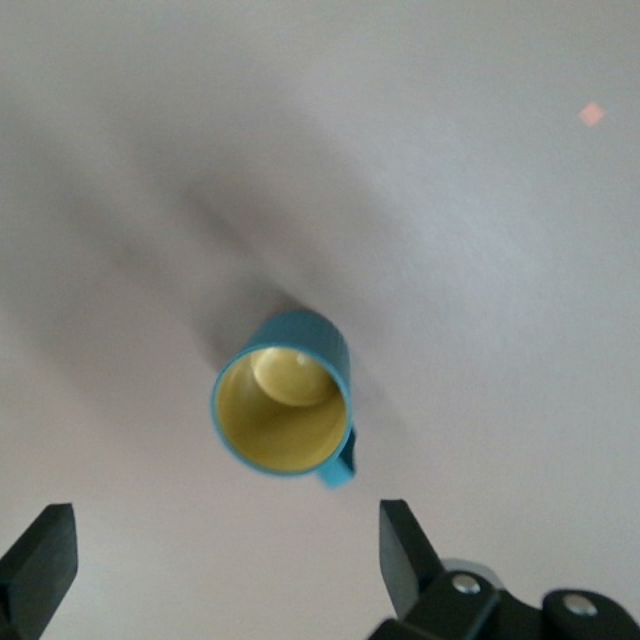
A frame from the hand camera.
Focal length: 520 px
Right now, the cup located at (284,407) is 8.3 inches from the gripper tips.
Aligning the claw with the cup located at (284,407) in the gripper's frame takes 1.1 inches to the right and 1.0 inches down.
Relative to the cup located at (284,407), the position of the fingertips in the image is lower.
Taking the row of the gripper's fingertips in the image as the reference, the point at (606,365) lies above it.
